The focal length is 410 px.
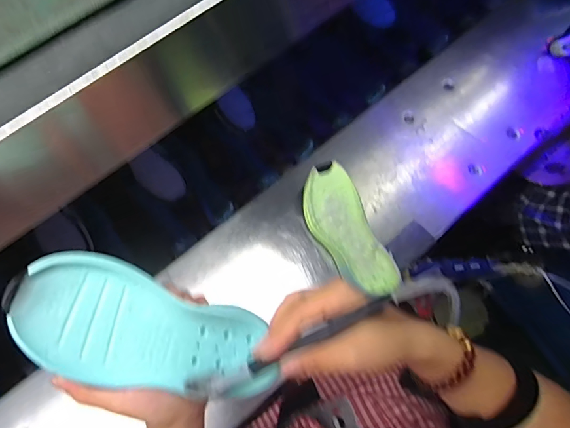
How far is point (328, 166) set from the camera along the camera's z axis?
0.659 meters

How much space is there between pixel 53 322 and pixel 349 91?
0.676m

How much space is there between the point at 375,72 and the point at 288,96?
185 millimetres

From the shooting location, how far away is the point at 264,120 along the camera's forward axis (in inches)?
31.17

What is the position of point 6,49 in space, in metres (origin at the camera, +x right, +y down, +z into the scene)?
(-0.189, -0.112, 0.257)

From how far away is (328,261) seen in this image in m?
0.646

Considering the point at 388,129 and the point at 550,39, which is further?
the point at 550,39

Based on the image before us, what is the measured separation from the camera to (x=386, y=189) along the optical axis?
701 millimetres

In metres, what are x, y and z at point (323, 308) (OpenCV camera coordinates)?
(0.028, 0.070, 0.311)

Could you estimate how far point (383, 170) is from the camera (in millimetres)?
713

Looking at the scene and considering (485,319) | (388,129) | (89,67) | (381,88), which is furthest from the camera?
(381,88)

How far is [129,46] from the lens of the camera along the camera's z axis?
0.255 meters

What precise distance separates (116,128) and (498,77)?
2.292 feet

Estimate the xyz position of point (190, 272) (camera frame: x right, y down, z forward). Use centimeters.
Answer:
(-14.8, 9.1, 62.2)

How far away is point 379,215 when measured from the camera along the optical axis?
0.689 meters

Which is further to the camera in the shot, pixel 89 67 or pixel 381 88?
pixel 381 88

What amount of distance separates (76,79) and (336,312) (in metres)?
0.237

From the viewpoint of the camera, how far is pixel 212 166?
2.515 feet

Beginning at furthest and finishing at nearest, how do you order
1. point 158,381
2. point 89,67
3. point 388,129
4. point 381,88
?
point 381,88, point 388,129, point 158,381, point 89,67

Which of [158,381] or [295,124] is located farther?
[295,124]

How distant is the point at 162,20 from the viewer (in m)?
0.263

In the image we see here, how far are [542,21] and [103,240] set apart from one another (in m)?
0.948

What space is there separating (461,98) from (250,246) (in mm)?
480
